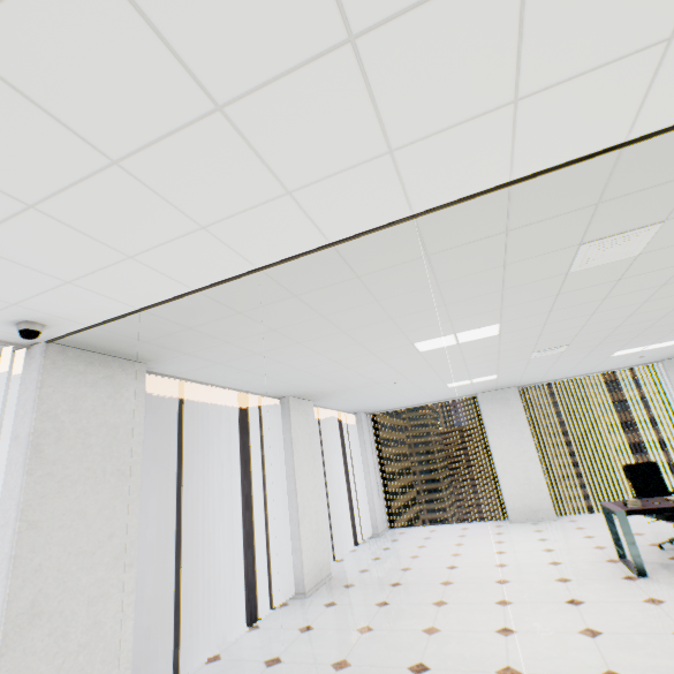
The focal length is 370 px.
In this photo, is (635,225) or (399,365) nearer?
(635,225)

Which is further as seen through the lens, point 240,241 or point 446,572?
point 446,572

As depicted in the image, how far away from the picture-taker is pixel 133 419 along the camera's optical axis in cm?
354

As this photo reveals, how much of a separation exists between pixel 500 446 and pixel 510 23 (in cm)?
941

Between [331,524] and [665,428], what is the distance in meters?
61.0

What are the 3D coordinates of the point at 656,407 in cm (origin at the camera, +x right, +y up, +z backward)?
(5241, -1146, -6098)

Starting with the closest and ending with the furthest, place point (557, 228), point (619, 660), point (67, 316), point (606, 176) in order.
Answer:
point (606, 176) < point (557, 228) < point (67, 316) < point (619, 660)

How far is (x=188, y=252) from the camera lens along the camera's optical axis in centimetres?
207

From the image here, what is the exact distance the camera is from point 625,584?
450cm

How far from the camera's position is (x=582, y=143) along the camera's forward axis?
5.45ft

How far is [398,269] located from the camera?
8.45ft

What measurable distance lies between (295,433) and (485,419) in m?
5.35

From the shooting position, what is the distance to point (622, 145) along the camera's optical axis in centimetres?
171

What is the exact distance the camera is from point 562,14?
1.12 meters

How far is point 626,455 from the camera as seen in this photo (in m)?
60.9

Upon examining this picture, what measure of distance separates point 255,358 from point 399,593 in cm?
391

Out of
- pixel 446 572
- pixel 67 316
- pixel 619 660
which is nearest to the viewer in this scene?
pixel 67 316

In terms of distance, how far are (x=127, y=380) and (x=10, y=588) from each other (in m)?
1.66

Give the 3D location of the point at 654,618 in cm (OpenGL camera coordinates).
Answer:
(308, -272, -366)

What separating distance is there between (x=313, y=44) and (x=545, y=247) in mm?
2118

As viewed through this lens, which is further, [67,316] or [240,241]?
[67,316]

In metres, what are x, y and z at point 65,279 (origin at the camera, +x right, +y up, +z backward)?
(-1.60, 0.34, -2.16)

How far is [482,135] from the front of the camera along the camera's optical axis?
154 cm
